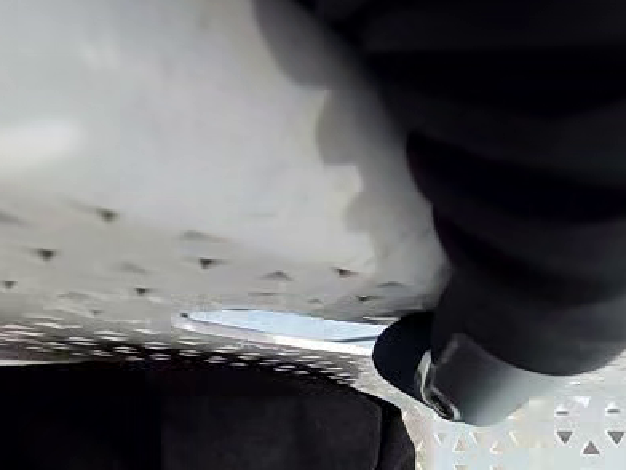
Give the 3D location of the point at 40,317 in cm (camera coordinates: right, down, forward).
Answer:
(-5.9, 1.8, 10.6)

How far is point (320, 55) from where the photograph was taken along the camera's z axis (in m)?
0.056

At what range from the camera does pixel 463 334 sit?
0.267 ft

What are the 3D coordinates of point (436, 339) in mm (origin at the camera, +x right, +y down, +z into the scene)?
(24, 20, 91)

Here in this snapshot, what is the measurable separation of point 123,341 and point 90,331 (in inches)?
0.51

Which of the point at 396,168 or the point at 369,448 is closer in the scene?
the point at 396,168

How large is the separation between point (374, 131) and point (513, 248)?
0.023 m

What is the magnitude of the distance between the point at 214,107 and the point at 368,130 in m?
0.019

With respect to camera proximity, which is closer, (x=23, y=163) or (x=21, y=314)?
(x=23, y=163)

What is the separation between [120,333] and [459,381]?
8.5cm

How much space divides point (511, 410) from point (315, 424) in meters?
0.093

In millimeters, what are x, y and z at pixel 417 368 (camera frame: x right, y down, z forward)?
(22, 29, 100)

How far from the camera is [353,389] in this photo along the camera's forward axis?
0.191 meters

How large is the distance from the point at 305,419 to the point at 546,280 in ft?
0.425

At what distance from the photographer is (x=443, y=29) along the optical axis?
0.051 m

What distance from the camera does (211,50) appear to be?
4.9 centimetres

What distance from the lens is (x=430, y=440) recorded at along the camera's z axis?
0.665 ft

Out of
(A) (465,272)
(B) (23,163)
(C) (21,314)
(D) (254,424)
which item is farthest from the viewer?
(D) (254,424)

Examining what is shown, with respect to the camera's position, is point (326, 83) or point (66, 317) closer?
point (326, 83)

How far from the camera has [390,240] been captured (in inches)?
2.84

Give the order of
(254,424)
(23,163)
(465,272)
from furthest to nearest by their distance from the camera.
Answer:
(254,424)
(465,272)
(23,163)

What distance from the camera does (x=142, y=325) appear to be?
0.113 meters

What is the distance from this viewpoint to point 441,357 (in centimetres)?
9.0
